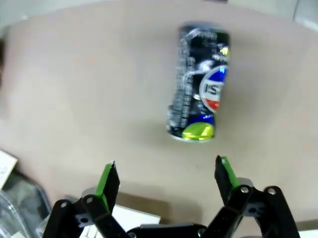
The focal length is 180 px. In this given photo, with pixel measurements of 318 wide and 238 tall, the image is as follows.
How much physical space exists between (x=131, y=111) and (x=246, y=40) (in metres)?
0.17

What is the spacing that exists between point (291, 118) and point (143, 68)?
0.19 metres

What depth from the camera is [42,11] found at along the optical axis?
224mm

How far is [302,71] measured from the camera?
0.534ft

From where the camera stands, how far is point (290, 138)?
0.19m

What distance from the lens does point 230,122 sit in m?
0.20

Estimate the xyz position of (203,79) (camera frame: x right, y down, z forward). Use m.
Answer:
(0.040, -0.039, 0.159)

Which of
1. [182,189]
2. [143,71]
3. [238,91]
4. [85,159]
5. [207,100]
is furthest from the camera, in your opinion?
[85,159]

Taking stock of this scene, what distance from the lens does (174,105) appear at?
0.569 feet

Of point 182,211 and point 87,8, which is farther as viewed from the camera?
point 182,211

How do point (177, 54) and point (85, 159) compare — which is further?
point (85, 159)

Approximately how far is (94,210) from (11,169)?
1.270ft

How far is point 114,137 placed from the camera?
0.819ft

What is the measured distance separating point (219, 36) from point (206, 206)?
0.740 feet

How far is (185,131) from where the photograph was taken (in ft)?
0.56

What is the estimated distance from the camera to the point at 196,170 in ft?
0.76

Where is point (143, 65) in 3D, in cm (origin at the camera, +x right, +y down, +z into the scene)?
(-1.9, -7.0, 21.1)

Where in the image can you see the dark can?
[199,106]
